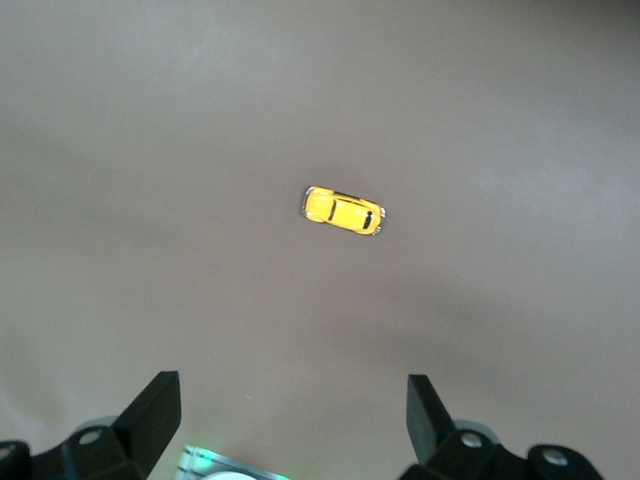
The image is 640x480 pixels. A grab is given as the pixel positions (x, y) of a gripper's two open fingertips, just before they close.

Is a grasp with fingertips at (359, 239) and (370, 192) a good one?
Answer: Yes

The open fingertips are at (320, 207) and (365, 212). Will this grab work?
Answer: No

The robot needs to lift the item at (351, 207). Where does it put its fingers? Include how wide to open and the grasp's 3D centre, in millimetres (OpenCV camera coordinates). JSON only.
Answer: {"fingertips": [[337, 231], [349, 188]], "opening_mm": 63, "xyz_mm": [29, -44, 543]}

